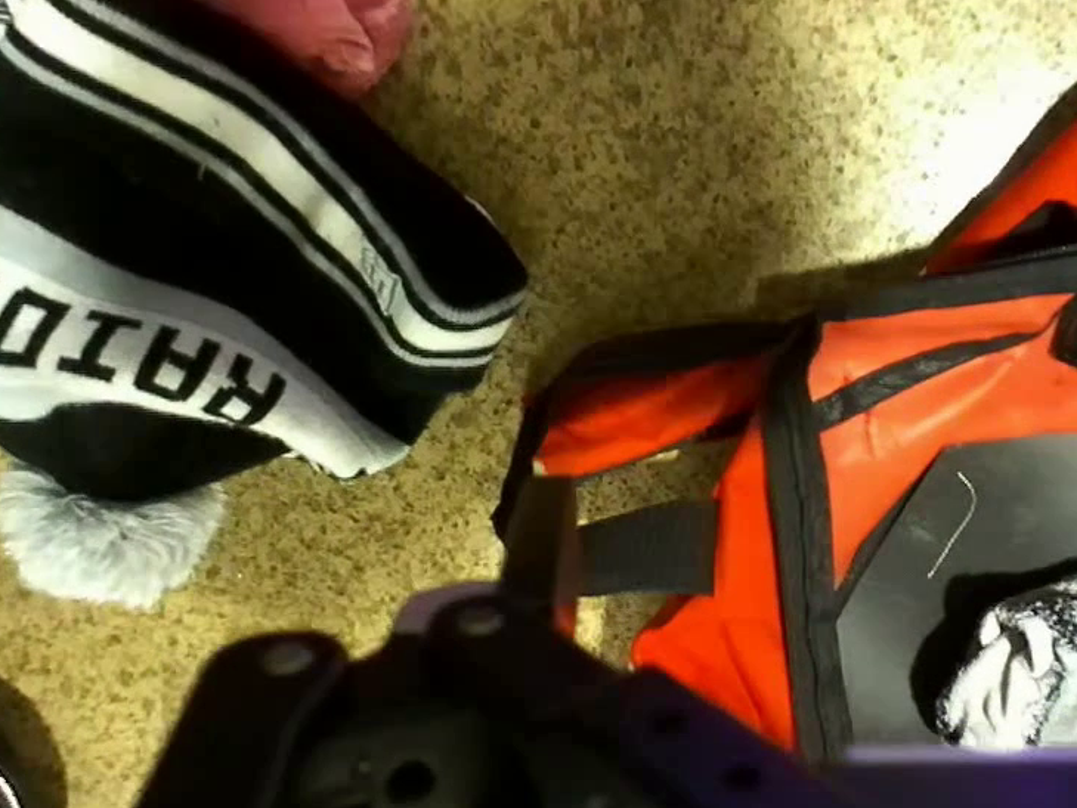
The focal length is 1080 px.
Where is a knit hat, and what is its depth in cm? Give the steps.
Pixel: (235, 285)
Opposite edges: (4, 536), (321, 89)
Apparent span = sqrt((321 - 4)^2 + (536 - 89)^2) = 548 px
Actual span: about 20.4 cm
Depth = focal length * actual span / apparent span = 1080 * 20.4 / 548 = 40.2 cm
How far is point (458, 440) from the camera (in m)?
0.47
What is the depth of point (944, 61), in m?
0.42
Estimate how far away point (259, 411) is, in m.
0.39
